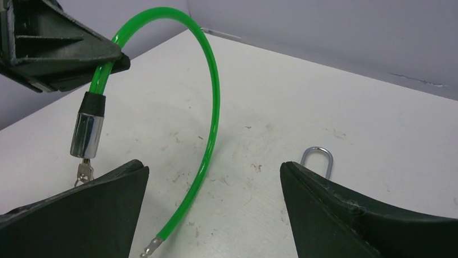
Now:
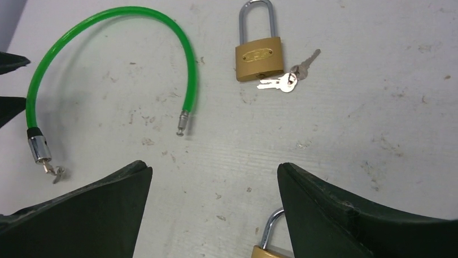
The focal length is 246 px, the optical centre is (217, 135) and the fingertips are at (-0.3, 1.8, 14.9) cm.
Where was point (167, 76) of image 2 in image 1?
[225, 164]
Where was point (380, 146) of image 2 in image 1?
out of view
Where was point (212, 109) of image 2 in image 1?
[251, 210]
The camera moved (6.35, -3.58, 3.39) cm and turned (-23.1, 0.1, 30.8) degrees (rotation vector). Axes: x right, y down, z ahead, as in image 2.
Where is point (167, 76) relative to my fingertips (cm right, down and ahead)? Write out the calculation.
Same point in image 1: (225, 164)
Lens distortion: small
Corrected for the turn = (225, 164) rotated by (23.1, -0.1, -30.8) degrees = (212, 59)
Disparity in x = 212 - 167 = 45 px
Pixels from centre = 212 - 217 = -5 px
Depth = (focal length · move right - pixels from centre · move ahead) / disparity = (246 · 6.35 - (-5) · 3.39) / 45 = (1562.1 - (-16.95)) / 45 = 1579.05 / 45 = 35.1 cm
Right of the camera = (x - centre x) · depth / focal length = (167 - 217) · 35.1 / 246 = -7.1 cm
Down from the camera = (y - centre y) · depth / focal length = (76 - 135) · 35.1 / 246 = -8.4 cm
Offset = (right, down, depth) - fingertips = (-7.1, -8.4, 35.1) - (-0.3, 1.8, 14.9) = (-6.8, -10.2, 20.2) cm
Between the fingers? no
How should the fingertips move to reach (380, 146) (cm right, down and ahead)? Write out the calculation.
Same point in image 1: out of view, so can't triangulate
Depth ≈ 23.5 cm
Right of the camera = (x - centre x) · depth / focal length = (380 - 217) · 23.5 / 246 = 15.6 cm
Down from the camera = (y - centre y) · depth / focal length = (146 - 135) · 23.5 / 246 = 1.1 cm
Offset = (right, down, depth) - fingertips = (15.6, 1.1, 23.5) - (-0.3, 1.8, 14.9) = (15.9, -0.7, 8.6) cm
Between the fingers? no
